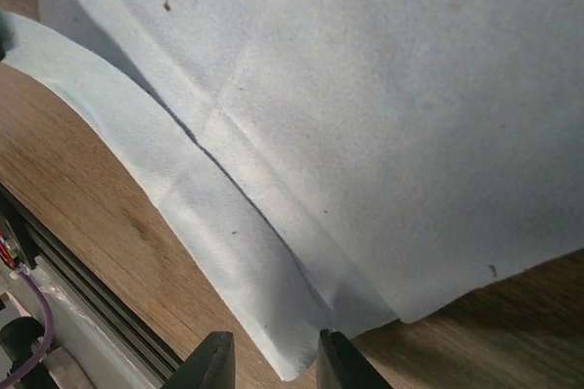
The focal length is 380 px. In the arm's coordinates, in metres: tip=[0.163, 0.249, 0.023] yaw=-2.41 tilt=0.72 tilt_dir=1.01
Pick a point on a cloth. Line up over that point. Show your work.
Cloth: at (391, 125)
Going straight down, the gripper lands at: (295, 333)
Gap right in the image ~ 0.013 m
Gap up in the image ~ 0.059 m
Image right, in the arm's axes = (cos(yaw), sin(yaw)) = (cos(-2.41), sin(-2.41)) = (-0.744, -0.668)
Image up, in the arm's axes = (-sin(yaw), cos(yaw)) = (0.668, -0.744)
Move = gap right * image right + gap up * image up = 0.013 * (-0.744, -0.668) + 0.059 * (0.668, -0.744) = (0.030, -0.053) m
New position = tip + move = (0.163, 0.249) + (0.030, -0.053) = (0.193, 0.196) m
Length of the move = sqrt(0.030**2 + (-0.053)**2) = 0.061 m
Lined up to begin with (within 0.02 m)? 0.061 >= 0.02, so no
